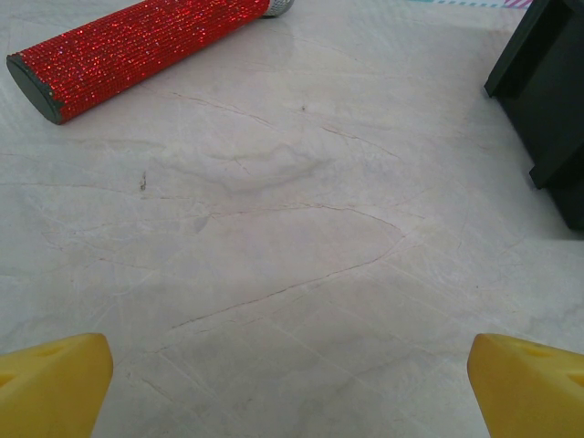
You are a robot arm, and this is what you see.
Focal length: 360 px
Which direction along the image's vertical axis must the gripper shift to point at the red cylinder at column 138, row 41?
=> Up
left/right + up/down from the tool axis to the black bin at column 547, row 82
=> Right: 15.5 cm, up: 5.3 cm
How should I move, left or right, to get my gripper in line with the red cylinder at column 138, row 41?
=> Left
